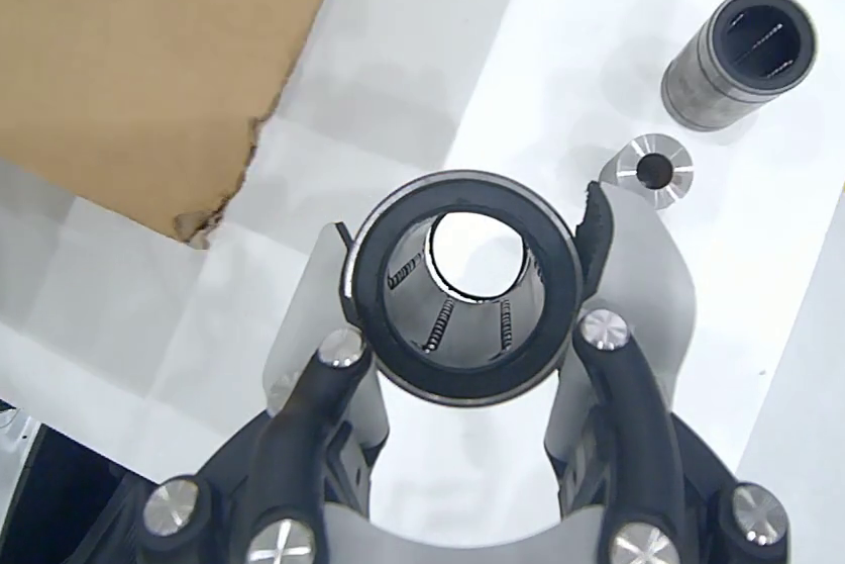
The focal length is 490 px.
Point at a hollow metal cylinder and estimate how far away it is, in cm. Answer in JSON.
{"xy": [754, 47], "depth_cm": 23.6}
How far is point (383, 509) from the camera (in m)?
0.286
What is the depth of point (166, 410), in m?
0.301
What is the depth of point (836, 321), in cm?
82.3
